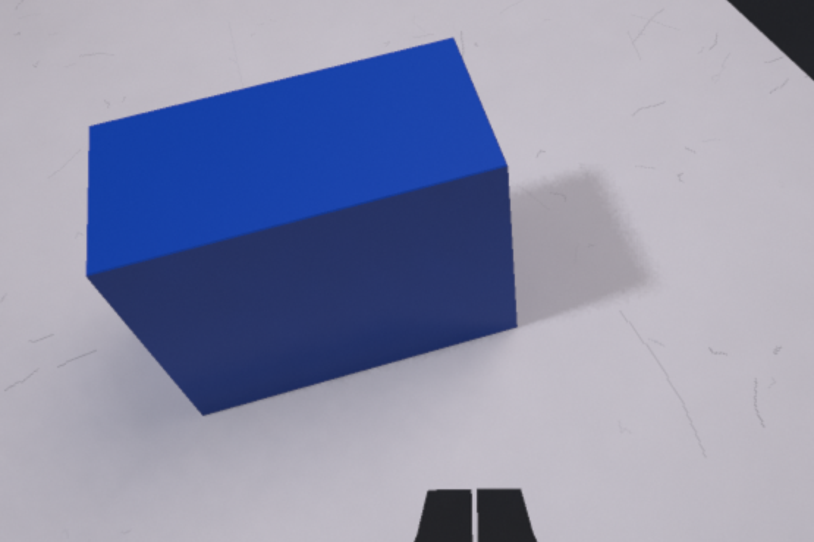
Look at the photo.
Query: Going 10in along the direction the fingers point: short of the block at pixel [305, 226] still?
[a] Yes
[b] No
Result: b
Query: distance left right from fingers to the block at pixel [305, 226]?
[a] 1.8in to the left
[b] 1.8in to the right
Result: a
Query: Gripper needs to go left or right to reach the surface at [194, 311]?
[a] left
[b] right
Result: a
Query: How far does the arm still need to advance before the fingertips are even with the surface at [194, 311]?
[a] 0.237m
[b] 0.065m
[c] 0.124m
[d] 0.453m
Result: c
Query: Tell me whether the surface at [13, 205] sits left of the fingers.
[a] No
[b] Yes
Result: b
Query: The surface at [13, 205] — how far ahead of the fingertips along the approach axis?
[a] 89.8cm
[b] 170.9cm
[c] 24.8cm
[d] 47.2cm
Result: c
